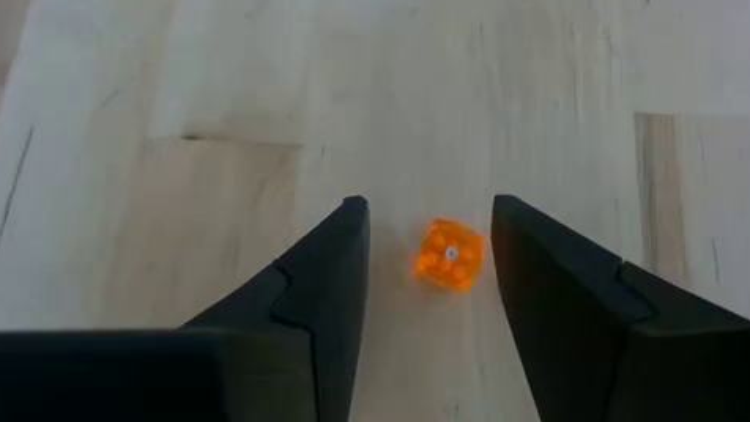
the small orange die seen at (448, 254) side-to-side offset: right: 2 mm
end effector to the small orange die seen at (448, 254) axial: 5 mm
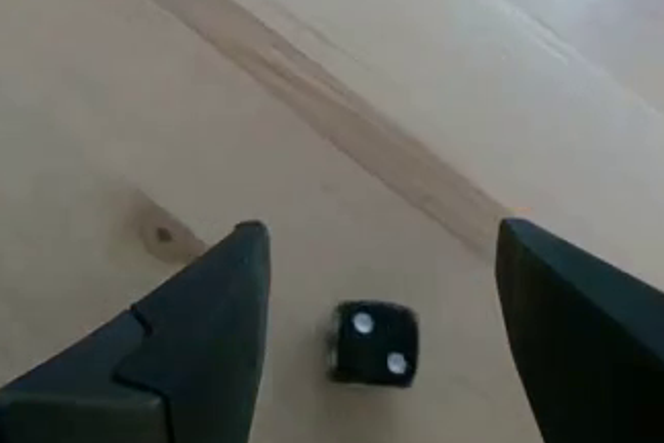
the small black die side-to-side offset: left: 4 mm
